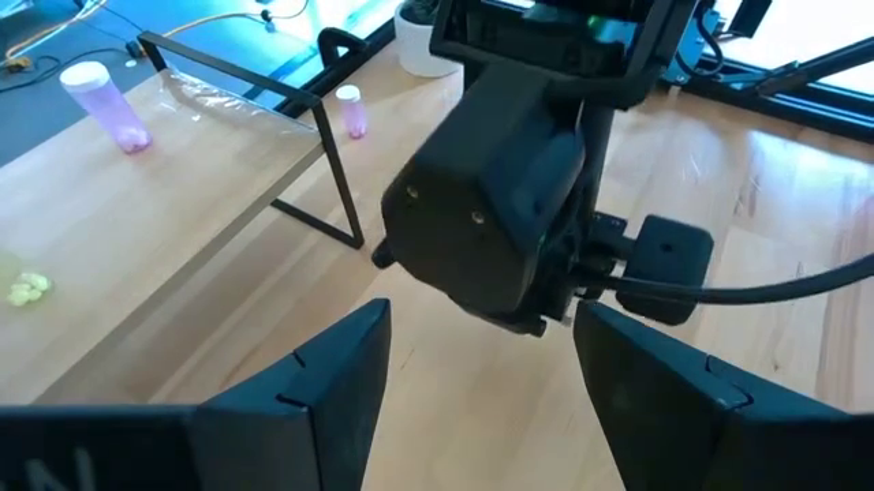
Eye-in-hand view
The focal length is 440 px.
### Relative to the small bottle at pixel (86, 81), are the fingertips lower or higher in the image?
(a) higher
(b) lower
(b) lower

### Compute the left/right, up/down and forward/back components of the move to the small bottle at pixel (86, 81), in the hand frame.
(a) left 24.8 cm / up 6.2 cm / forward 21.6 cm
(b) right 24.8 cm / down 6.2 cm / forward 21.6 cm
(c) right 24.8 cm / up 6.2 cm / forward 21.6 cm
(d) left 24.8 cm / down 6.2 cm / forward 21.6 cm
(a) left 24.8 cm / up 6.2 cm / forward 21.6 cm

